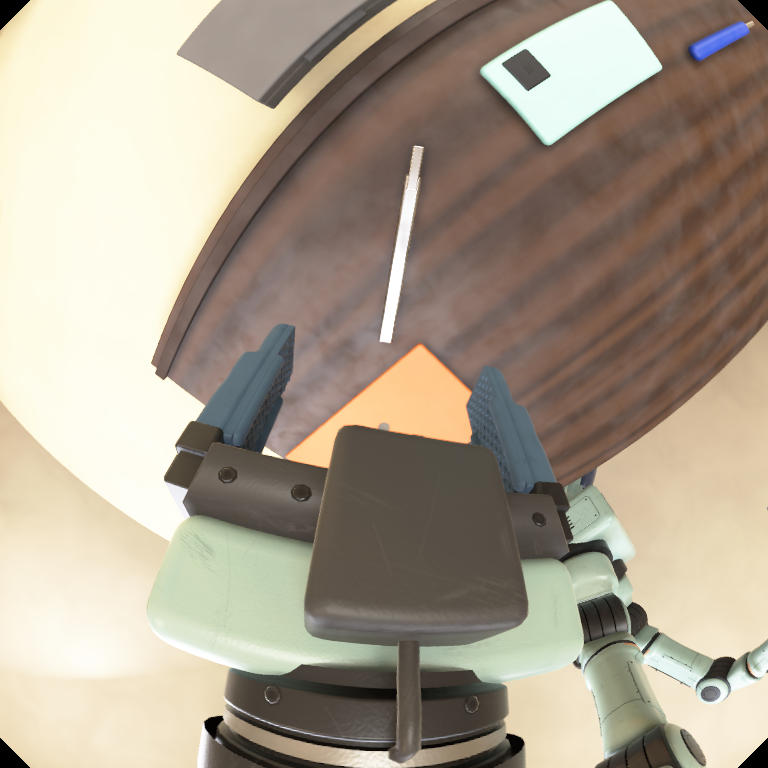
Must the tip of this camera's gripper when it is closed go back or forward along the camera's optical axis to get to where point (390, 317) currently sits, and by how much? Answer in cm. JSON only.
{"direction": "forward", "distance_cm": 9.5}

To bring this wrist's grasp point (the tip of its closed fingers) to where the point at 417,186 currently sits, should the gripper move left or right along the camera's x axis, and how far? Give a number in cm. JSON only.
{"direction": "right", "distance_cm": 2.2}

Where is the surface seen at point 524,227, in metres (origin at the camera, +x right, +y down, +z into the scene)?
(0.108, -0.121, 0.206)

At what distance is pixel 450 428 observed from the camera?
0.323 metres

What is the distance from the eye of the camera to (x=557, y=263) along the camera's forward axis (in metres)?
0.219

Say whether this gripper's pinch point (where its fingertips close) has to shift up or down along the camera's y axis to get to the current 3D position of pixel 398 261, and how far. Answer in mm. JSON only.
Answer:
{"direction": "up", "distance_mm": 84}

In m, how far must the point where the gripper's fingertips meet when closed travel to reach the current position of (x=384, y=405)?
0.153

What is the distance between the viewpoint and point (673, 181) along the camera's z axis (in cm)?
15.3

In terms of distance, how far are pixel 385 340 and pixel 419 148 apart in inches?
6.18

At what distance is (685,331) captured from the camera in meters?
0.238

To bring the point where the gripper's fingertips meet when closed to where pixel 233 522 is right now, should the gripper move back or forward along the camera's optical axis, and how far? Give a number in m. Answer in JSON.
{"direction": "back", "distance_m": 0.101}

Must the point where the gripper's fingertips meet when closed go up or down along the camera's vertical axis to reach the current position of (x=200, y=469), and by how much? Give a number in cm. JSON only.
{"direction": "down", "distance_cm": 2.8}

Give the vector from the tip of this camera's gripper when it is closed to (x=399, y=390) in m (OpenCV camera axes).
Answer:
(0.013, 0.014, 0.138)

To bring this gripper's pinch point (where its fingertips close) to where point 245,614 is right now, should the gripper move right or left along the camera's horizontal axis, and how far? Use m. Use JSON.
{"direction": "left", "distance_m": 0.025}

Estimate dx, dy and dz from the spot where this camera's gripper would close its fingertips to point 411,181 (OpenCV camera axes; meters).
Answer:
(0.018, -0.133, 0.030)

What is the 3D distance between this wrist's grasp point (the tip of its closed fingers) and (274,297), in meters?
0.147

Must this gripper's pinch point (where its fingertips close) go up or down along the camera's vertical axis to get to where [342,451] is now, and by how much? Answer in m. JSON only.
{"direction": "down", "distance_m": 0.019}

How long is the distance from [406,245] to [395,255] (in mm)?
11

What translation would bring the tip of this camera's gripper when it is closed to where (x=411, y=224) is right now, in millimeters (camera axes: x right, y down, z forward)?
(19, -108, 50)
